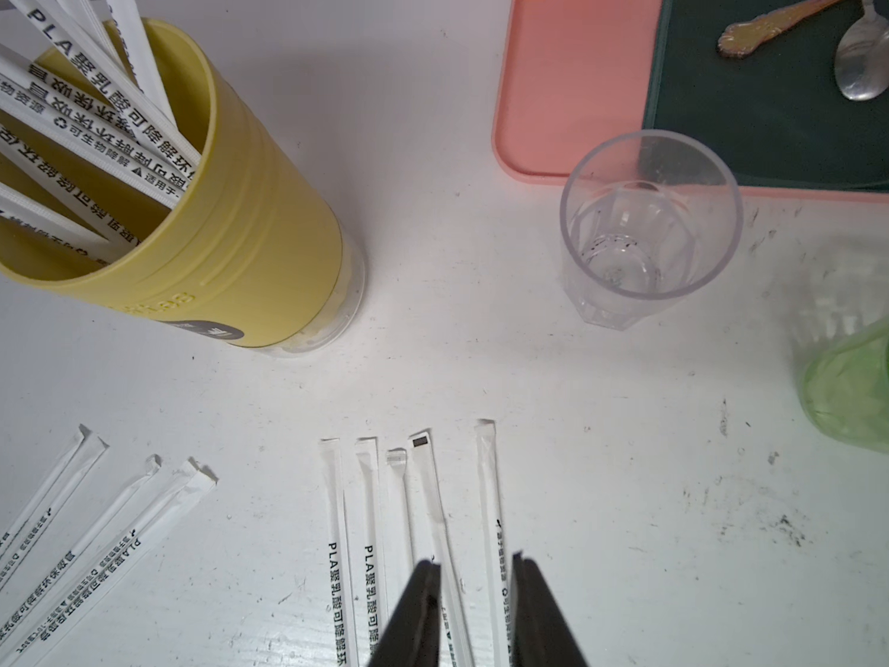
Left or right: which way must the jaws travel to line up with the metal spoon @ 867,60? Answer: Right
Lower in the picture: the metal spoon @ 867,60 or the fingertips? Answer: The fingertips
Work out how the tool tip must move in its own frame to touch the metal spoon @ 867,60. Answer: Right 26.8 centimeters, up 13.2 centimeters, forward 26.5 centimeters
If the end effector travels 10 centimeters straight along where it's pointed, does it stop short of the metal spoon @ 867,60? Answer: Yes
